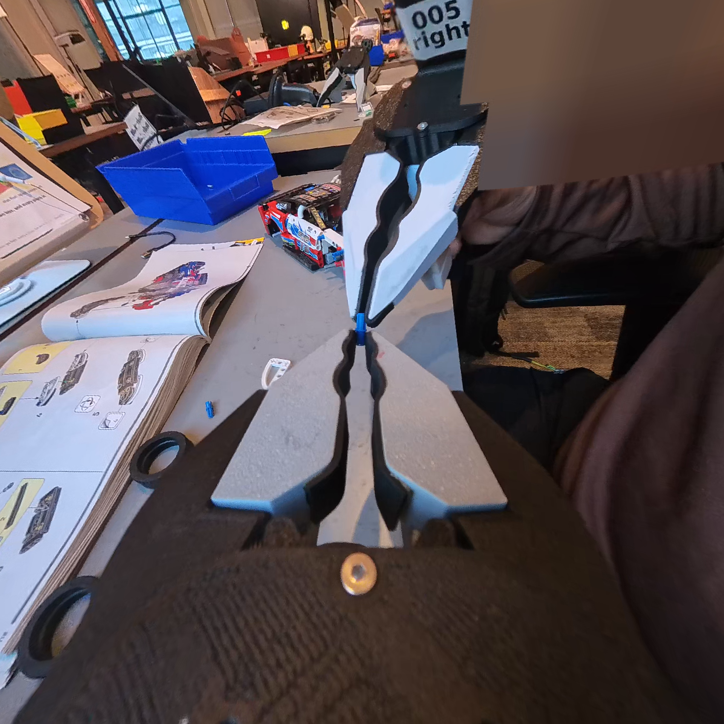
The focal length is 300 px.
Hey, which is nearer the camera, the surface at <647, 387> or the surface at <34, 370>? the surface at <647, 387>
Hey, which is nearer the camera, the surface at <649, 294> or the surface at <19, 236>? the surface at <649, 294>
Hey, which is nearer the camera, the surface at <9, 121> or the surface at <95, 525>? the surface at <95, 525>
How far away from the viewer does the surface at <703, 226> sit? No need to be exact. 25 cm
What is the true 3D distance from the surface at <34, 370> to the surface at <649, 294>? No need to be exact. 61 cm
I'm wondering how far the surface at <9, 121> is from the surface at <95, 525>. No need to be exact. 234 cm
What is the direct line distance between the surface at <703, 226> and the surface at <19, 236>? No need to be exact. 77 cm
